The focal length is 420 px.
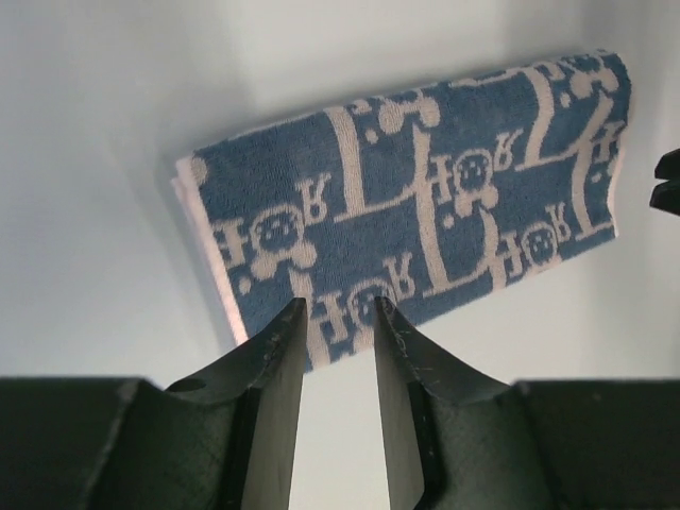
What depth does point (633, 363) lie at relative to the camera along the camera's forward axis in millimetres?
373

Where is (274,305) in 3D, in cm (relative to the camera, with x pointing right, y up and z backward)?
(-3.2, -2.7, -20.9)

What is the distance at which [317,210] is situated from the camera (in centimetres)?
20.4

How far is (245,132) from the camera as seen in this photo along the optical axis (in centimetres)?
18.5

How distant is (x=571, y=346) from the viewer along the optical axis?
0.327 meters

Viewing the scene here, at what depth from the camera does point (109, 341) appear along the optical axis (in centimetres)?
19.4

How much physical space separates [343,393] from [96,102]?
0.652 ft

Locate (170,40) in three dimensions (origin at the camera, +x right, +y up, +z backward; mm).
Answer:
(-69, 87, -171)

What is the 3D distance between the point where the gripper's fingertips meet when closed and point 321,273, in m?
0.065

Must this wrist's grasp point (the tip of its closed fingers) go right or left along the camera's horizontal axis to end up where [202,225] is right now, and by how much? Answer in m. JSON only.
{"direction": "left", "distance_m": 0.059}

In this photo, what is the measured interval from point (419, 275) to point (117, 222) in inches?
6.01

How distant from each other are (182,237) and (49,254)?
5.4 centimetres

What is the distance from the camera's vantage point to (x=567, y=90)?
22.9cm

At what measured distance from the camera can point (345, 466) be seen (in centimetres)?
27.2

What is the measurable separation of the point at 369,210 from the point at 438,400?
0.159m

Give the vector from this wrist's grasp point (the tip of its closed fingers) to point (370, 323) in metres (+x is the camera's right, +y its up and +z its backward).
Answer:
(0.019, -0.022, -0.077)

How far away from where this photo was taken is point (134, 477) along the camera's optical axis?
33 millimetres

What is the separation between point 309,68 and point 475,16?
97 mm

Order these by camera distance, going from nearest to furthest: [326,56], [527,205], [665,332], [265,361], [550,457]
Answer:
1. [550,457]
2. [265,361]
3. [326,56]
4. [527,205]
5. [665,332]

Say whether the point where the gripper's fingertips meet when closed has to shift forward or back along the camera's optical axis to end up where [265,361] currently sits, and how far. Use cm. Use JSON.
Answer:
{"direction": "back", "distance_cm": 6.2}

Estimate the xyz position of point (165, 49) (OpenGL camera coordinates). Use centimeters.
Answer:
(-7.2, 8.4, -17.1)

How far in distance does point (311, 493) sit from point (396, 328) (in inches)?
8.35

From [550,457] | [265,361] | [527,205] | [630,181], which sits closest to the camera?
[550,457]

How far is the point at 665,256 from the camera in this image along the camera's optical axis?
34.2 centimetres

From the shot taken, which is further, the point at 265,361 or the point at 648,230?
the point at 648,230

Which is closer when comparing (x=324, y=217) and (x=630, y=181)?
(x=324, y=217)
